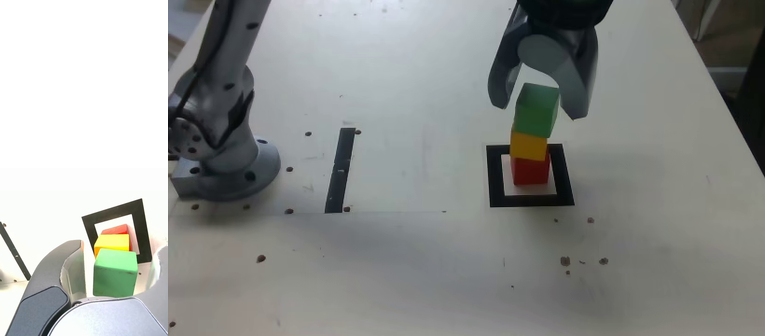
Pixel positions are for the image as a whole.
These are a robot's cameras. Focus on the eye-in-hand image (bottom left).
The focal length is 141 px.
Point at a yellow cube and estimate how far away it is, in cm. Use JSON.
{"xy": [112, 242], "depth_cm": 17.2}
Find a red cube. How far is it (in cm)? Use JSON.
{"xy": [115, 230], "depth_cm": 21.2}
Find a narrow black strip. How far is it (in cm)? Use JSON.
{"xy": [13, 250], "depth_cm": 31.8}
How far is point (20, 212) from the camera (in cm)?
26.9
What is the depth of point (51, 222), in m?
0.260
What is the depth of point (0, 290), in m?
0.402
